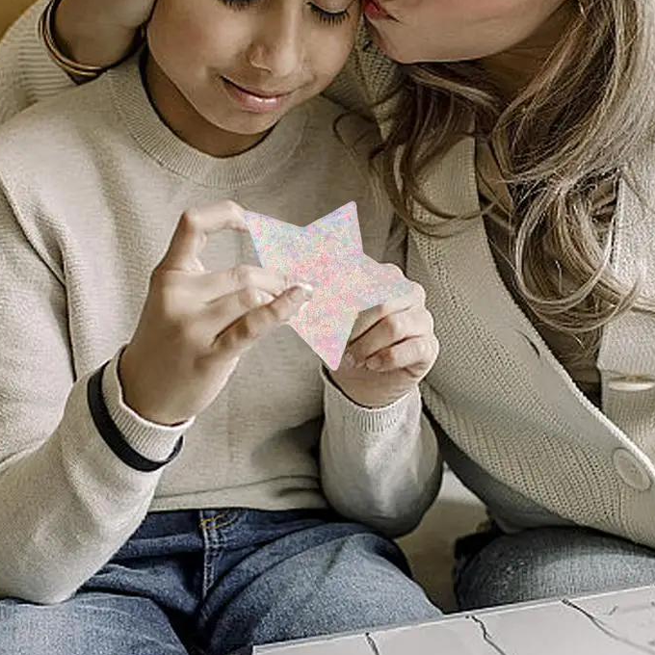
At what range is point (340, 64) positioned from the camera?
3.50ft

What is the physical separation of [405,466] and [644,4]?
0.41m

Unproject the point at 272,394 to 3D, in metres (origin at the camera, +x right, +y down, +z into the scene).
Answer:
(-0.05, 0.05, 1.16)

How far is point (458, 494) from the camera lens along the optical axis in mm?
1454

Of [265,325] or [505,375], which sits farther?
[505,375]

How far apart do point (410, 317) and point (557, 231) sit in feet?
0.53

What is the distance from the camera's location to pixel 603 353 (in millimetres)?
1104

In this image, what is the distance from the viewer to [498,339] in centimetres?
114

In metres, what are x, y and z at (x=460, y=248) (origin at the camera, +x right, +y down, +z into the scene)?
(0.11, -0.06, 1.14)

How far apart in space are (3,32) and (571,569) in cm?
100

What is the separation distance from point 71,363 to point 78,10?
0.91ft

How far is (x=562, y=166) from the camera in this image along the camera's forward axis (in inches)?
41.9

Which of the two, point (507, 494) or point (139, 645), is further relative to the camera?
point (507, 494)

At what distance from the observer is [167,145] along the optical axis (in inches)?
44.0

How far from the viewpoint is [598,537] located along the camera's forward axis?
1185mm

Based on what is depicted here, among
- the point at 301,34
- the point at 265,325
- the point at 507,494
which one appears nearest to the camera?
the point at 265,325

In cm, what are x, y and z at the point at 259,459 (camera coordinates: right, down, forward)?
(-6, 11, 117)

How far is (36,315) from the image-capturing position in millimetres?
1060

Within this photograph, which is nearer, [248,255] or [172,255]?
[172,255]

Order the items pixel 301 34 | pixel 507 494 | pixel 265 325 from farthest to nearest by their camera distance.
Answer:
pixel 507 494 > pixel 301 34 > pixel 265 325

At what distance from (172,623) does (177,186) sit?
343mm

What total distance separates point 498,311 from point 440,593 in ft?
0.99

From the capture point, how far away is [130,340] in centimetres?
100
